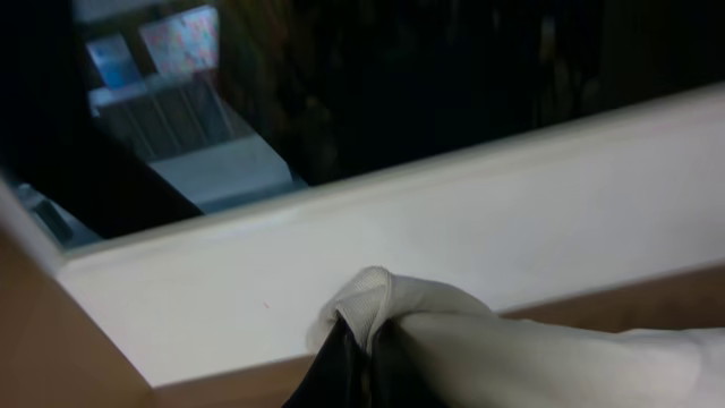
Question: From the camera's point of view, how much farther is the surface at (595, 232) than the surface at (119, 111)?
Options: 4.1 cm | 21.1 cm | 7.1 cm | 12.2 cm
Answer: 12.2 cm

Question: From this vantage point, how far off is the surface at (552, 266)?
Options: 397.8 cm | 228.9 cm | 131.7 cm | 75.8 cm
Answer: 75.8 cm

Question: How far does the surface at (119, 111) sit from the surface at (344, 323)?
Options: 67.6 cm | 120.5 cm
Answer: 67.6 cm

